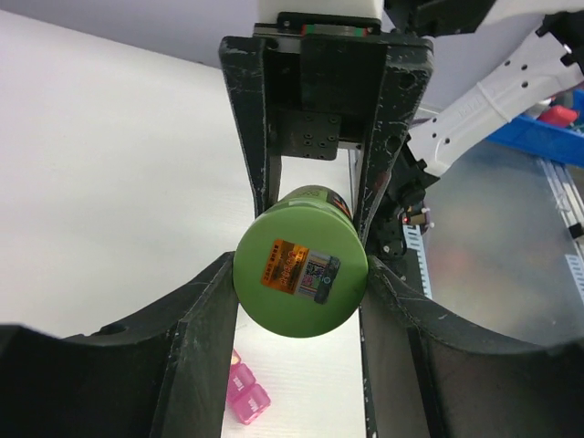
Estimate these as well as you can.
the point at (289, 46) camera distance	17 centimetres
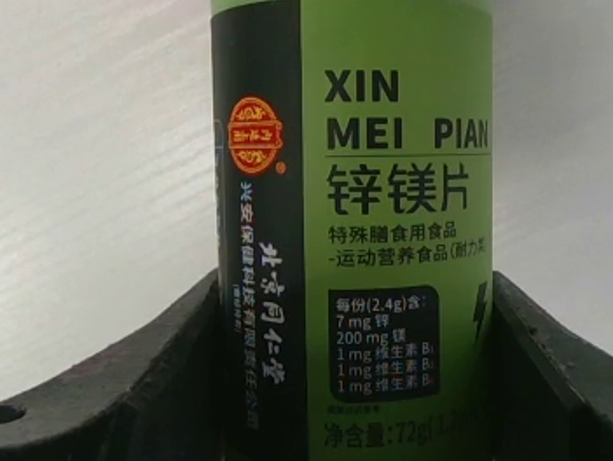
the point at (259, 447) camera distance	11 centimetres
